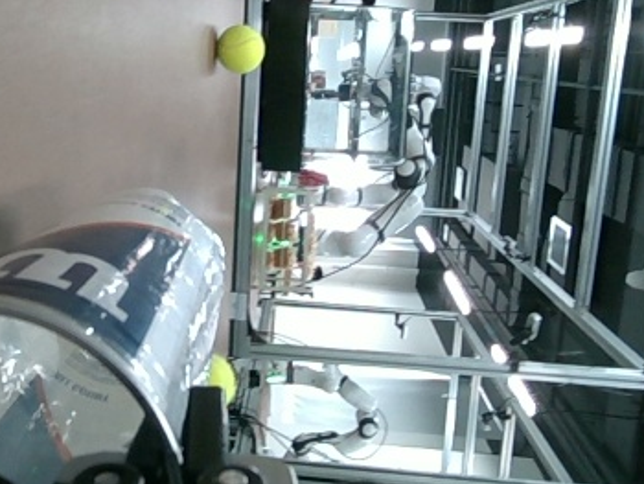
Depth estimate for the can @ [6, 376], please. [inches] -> 8.0
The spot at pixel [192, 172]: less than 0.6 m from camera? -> no
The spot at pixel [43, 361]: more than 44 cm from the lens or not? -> no
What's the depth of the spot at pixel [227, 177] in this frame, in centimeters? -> 121.7
